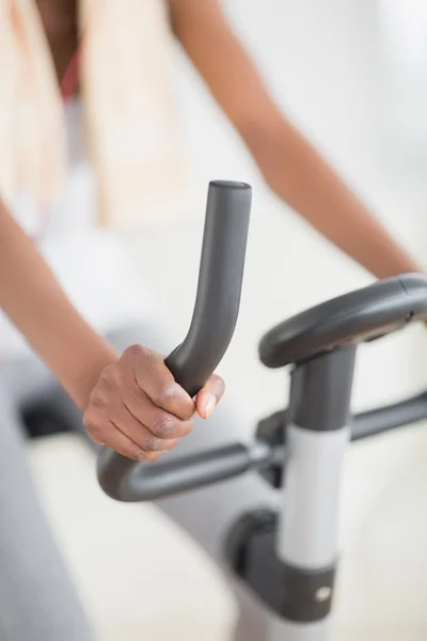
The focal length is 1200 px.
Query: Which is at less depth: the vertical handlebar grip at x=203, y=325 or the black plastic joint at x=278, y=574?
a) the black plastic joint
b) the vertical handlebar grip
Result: b
